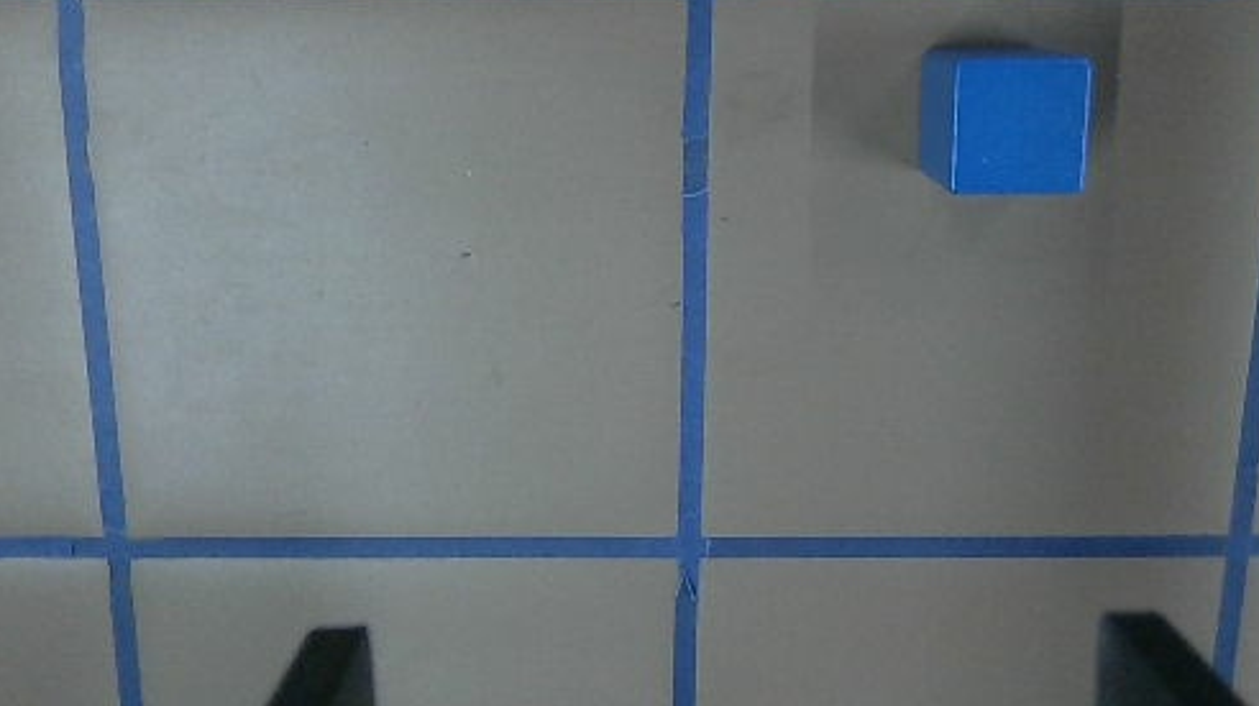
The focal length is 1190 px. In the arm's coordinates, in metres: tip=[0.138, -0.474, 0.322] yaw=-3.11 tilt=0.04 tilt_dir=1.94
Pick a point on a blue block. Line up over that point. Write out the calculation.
Blue block: at (1001, 108)
Where the gripper would land: (665, 251)
Gap right in the picture ≈ 0.120 m
Gap up in the picture ≈ 0.057 m
Picture right, in the arm's axes = (cos(yaw), sin(yaw)) = (cos(-3.11), sin(-3.11)) = (-1.000, -0.032)
Picture up, in the arm's axes = (-sin(yaw), cos(yaw)) = (0.032, -1.000)
Move = gap right · picture right + gap up · picture up = 0.120 · (-1.000, -0.032) + 0.057 · (0.032, -1.000) = (-0.118, -0.061) m
Goal = tip + move = (0.138, -0.474) + (-0.118, -0.061) = (0.020, -0.535) m
Length of the move = √((-0.118)² + (-0.061)²) = 0.133 m
Lined up already (within 0.02 m)? 0.133 ≥ 0.02, so no
